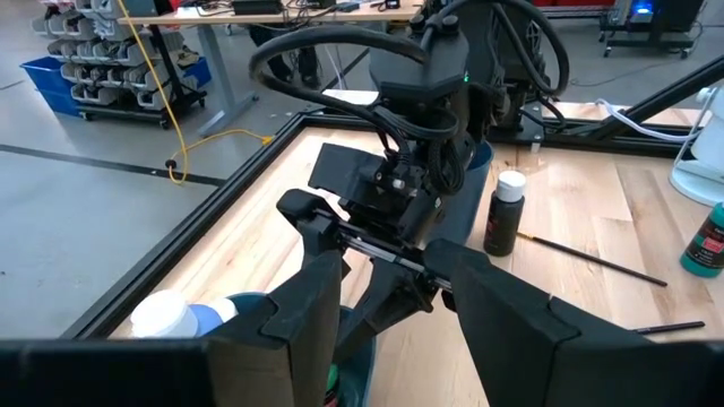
[request] With image x growing to the right, if the target is the dark paint bottle at (506, 199) and the gripper is at the slim blue bottle at (703, 258), is the error (target x minus gripper x) positive or negative?
[reply] Negative.
[request] Suppose the dark paint bottle at (506, 199) is to be moved into the slim blue bottle at (703, 258)'s column of the photo. Is the needed shift toward the right?
[reply] Yes.
